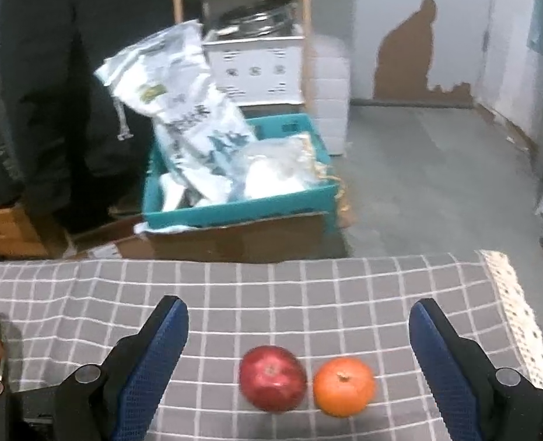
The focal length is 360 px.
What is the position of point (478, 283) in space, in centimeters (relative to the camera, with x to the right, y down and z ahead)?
(26.4, 8.4, 40.2)

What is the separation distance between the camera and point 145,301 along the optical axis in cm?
44.6

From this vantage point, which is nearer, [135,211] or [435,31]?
[135,211]

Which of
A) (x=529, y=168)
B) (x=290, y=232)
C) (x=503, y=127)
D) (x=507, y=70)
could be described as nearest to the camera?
(x=290, y=232)

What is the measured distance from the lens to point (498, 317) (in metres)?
0.37

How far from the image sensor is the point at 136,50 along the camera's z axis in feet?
1.83

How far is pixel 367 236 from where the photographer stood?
1031 mm

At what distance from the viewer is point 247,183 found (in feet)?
2.16

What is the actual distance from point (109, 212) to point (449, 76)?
5.464 feet

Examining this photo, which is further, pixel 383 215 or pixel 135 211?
pixel 383 215

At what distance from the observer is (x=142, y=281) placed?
46.2 centimetres

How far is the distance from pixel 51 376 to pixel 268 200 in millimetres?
439

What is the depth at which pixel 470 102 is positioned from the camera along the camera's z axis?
1650 millimetres

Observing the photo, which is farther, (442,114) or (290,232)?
(442,114)

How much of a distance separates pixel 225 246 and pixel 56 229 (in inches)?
26.40

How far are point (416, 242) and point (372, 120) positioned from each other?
30.62 inches

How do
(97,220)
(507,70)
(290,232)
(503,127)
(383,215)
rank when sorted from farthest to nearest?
(503,127), (507,70), (383,215), (97,220), (290,232)

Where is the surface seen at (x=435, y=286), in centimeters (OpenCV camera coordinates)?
(20.6, 8.6, 41.7)

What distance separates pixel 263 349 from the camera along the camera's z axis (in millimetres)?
347

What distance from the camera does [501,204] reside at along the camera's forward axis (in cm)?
109.9

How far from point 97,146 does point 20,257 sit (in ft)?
1.91

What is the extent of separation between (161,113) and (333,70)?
0.73m

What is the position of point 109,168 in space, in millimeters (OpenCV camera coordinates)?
(-371, -117, 760)
